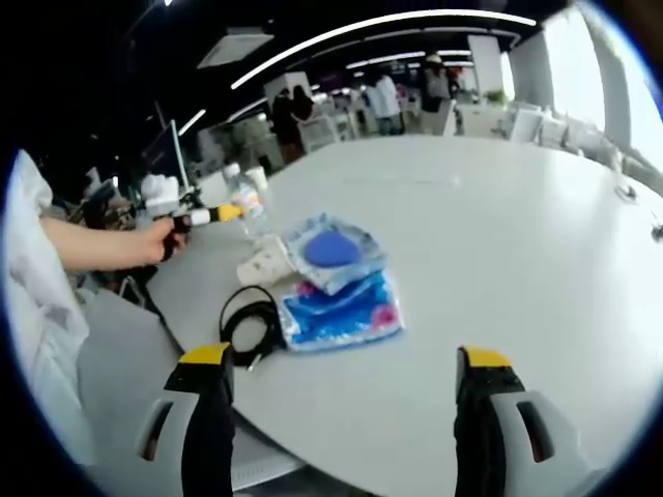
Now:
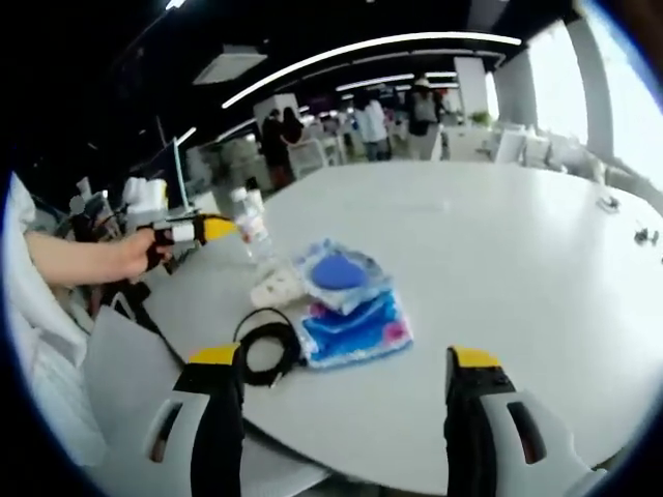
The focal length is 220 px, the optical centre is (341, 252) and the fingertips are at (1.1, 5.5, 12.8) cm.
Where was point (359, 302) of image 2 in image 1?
[348, 281]
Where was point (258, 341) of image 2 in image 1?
[243, 321]
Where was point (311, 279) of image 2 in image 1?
[303, 255]
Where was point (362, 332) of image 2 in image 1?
[348, 315]
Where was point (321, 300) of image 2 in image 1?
[309, 278]
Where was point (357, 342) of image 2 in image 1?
[343, 325]
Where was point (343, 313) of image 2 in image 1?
[329, 293]
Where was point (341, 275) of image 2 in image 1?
[334, 252]
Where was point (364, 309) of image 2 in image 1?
[352, 289]
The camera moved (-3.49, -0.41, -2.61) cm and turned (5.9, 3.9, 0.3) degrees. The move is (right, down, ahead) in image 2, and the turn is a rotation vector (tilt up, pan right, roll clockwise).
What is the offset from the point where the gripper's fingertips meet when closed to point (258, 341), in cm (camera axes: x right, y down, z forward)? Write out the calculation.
Same point in image 1: (243, 321)
Lens distortion: large, but it has little effect on this depth
Corrected for the turn = (243, 321) rotated by (-5.9, -3.9, -0.3) degrees = (221, 350)
Parallax in x = 221 - 258 = -37 px
Pixels from centre = 221 - 341 = -120 px
Depth = (focal length * move right - pixels from centre * move ahead) / parallax = (220 * (-3.49) - (-120) * (-2.61)) / (-37) = (-767.8 - 313.2) / (-37) = -1081 / (-37) = 29.2 cm
Right of the camera ~ -12.4 cm
Down from the camera ~ 13.3 cm
Offset = (right, down, depth) - fingertips = (-12.4, 13.3, 29.2) - (1.1, 5.5, 12.8) = (-13.5, 7.8, 16.4) cm
Would the fingertips close on that exact spot? no
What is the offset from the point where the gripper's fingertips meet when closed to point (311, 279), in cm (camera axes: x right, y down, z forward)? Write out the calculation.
Same point in image 1: (303, 255)
Lens distortion: small
Corrected for the turn = (303, 255) rotated by (-5.9, -3.9, -0.3) degrees = (287, 278)
Parallax in x = 287 - 311 = -24 px
Pixels from centre = 287 - 341 = -54 px
Depth = (focal length * move right - pixels from centre * move ahead) / parallax = (220 * (-3.49) - (-54) * (-2.61)) / (-24) = (-767.8 - 140.94) / (-24) = -908.74 / (-24) = 37.9 cm
Right of the camera = (x - centre x) * depth / focal length = (311 - 341) * 37.9 / 220 = -5.2 cm
Down from the camera = (y - centre y) * depth / focal length = (279 - 252) * 37.9 / 220 = 4.7 cm
Offset = (right, down, depth) - fingertips = (-5.2, 4.7, 37.9) - (1.1, 5.5, 12.8) = (-6.3, -0.8, 25.1) cm
Would the fingertips close on that exact spot? no
